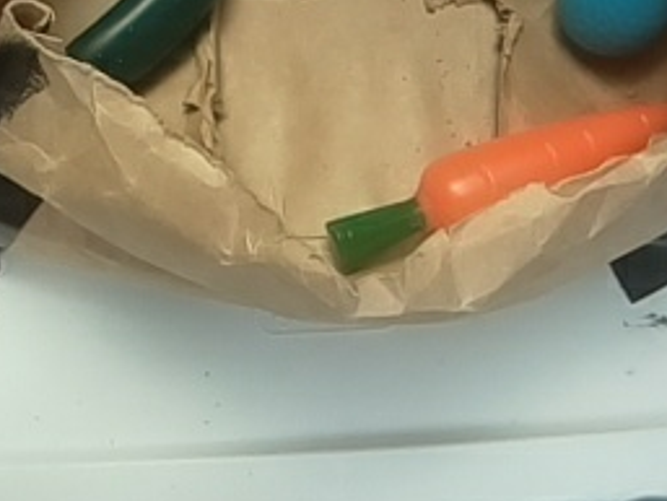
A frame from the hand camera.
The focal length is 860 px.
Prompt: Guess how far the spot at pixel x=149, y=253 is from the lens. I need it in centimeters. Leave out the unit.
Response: 18.6

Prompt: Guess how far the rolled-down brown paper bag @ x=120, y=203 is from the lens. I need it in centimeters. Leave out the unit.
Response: 17.6

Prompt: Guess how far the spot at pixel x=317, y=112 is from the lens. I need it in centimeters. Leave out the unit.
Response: 30.0

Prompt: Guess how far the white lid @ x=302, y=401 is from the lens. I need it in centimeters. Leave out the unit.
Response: 28.5

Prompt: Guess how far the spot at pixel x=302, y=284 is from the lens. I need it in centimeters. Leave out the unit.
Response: 16.9

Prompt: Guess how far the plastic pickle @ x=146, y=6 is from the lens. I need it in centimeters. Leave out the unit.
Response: 27.2

